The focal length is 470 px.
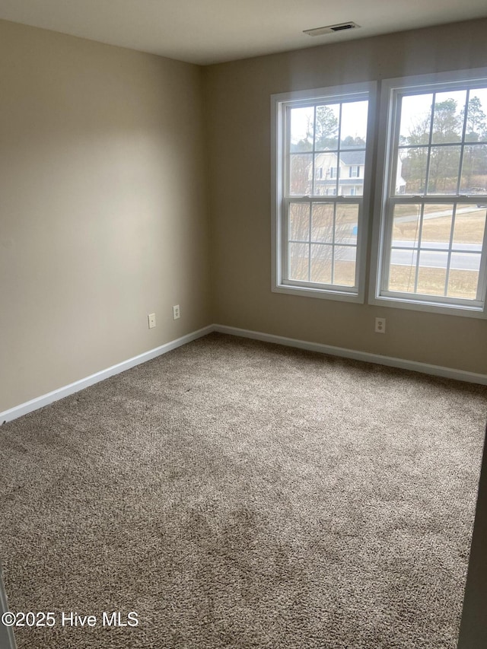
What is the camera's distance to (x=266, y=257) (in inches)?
166

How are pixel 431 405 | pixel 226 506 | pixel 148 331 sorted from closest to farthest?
pixel 226 506 → pixel 431 405 → pixel 148 331

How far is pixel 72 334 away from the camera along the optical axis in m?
3.40

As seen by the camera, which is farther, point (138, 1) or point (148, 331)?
point (148, 331)

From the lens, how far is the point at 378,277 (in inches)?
146

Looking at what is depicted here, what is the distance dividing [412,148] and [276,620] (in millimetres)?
3081

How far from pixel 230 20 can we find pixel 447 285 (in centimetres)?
230

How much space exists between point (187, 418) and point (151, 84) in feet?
8.44

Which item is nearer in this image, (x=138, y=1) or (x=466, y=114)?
(x=138, y=1)

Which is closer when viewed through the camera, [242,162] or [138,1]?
[138,1]

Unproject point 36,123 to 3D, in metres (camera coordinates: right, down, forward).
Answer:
(-1.29, -1.25, 2.95)

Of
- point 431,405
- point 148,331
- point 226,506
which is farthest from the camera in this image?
point 148,331

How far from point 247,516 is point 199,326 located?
2647 mm

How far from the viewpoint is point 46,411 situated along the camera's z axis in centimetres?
318

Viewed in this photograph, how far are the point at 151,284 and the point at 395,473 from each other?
2.45 m

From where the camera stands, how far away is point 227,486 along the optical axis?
2361mm

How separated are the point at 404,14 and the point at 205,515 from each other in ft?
9.90

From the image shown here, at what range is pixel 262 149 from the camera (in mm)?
3988

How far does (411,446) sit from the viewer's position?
268 cm

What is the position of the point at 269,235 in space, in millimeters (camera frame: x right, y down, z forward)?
(230, -780, 4145)

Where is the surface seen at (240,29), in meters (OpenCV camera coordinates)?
(-0.02, -1.89, 3.03)

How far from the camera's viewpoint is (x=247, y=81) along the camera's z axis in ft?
12.8

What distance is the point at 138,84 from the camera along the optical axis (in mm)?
3568
